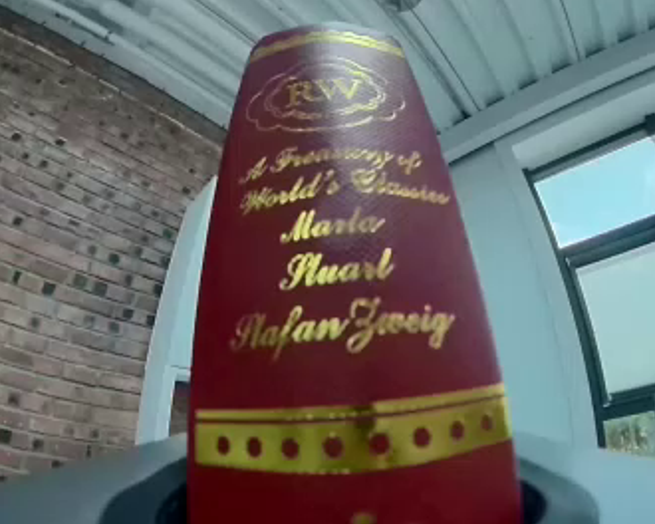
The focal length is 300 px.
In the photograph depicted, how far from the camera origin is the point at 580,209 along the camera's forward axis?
1.393 m

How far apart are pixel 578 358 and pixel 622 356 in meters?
0.378

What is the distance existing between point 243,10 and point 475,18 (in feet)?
3.958

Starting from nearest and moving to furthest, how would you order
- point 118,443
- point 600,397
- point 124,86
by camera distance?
point 118,443, point 600,397, point 124,86

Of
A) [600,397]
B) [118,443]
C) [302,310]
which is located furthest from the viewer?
[600,397]

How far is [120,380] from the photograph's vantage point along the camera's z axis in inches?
34.28

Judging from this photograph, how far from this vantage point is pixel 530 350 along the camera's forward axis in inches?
46.26

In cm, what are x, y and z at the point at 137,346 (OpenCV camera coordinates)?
(-67.2, 29.3, 94.8)

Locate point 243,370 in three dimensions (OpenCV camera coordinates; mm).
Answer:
(-18, 23, 61)

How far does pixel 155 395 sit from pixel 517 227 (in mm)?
1722

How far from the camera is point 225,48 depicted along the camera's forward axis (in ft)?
3.774

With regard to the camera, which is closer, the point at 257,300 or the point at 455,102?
the point at 257,300

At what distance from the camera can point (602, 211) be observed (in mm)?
1295

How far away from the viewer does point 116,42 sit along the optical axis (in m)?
1.063

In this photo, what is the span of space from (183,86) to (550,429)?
7.781ft

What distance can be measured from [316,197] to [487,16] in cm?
185.3

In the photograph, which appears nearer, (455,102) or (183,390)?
(183,390)

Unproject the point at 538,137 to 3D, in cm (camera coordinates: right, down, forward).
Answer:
(122.0, -73.7, 144.3)

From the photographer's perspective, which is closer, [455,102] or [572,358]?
[572,358]

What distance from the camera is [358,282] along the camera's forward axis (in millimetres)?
64

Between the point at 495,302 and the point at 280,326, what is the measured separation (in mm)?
1581

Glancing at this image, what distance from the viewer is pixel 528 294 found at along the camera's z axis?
1266 millimetres

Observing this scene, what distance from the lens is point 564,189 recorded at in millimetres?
1493
